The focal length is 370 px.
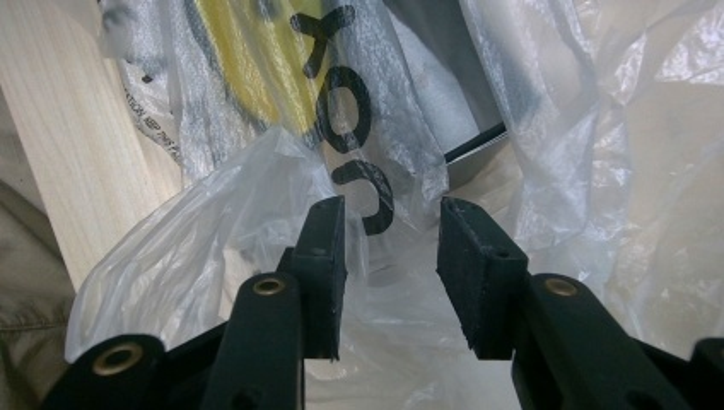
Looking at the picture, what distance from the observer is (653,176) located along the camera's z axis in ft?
0.54

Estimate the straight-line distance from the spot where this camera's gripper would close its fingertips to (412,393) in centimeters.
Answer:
6.6

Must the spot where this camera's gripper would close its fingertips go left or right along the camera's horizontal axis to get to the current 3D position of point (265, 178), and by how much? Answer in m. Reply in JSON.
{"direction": "left", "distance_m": 0.049}

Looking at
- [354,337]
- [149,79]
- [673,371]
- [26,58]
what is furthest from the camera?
[26,58]

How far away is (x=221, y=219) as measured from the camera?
15.7 cm

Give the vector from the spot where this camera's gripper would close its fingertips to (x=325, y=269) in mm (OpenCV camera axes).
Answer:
(-16, 6, -39)

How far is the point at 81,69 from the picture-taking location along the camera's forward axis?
17.9 centimetres

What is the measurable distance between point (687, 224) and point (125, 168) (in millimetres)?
247

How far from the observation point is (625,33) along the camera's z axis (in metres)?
0.18

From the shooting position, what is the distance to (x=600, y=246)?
0.15 meters

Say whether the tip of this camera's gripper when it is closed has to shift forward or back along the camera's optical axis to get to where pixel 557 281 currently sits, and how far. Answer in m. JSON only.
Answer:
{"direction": "back", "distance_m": 0.041}

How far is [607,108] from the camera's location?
0.17 metres

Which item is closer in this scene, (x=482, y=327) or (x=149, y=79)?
(x=482, y=327)

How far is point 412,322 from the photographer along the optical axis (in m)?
0.14

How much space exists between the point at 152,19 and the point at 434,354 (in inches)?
6.95

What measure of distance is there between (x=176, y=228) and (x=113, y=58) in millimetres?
95

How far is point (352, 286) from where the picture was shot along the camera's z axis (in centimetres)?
14.4

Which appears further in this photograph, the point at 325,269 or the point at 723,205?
the point at 723,205

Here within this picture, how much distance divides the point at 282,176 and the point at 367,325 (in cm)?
6.9

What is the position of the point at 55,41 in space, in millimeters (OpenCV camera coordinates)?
(-151, -81, 183)

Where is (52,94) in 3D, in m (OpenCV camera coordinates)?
(-0.148, -0.053, 0.176)

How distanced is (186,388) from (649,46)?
0.23m

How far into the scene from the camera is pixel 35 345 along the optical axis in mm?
172

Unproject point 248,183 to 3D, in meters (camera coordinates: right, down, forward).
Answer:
(-0.048, -0.009, 0.157)

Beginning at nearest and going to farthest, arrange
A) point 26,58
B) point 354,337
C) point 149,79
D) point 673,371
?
point 673,371 < point 354,337 < point 149,79 < point 26,58

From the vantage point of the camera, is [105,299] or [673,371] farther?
[105,299]

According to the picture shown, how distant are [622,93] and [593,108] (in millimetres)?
18
